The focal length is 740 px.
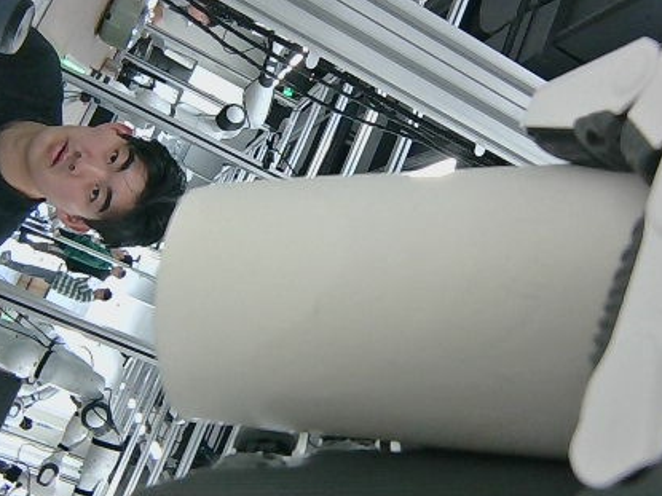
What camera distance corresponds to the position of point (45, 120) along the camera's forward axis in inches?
46.83

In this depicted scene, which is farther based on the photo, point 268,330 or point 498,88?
point 498,88

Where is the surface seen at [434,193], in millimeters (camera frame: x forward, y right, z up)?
(128, 18, 9)

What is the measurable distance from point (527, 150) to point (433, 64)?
0.311ft

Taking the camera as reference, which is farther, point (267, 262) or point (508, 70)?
point (508, 70)

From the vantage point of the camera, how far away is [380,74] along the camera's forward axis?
0.520 metres

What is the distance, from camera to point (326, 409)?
129 millimetres

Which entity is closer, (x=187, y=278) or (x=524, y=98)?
(x=187, y=278)

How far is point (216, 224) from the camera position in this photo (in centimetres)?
13.9

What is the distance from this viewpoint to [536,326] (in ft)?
0.375

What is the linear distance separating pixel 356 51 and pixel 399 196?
40.6 cm

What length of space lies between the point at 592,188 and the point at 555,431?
40 millimetres

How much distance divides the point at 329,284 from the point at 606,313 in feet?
0.145

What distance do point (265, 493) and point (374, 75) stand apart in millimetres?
446

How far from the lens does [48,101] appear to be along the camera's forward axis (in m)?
1.188

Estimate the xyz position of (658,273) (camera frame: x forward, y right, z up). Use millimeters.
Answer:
(91, 41, -3)

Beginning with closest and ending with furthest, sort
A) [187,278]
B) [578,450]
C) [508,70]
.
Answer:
[578,450] → [187,278] → [508,70]

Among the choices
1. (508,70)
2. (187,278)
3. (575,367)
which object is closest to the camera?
(575,367)

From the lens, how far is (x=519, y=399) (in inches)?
4.60

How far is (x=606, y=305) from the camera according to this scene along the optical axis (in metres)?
0.111

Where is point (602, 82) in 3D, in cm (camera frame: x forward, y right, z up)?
(11.7, 4.4, 2.7)

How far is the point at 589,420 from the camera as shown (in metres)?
0.093

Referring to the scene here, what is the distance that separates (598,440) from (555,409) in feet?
0.085
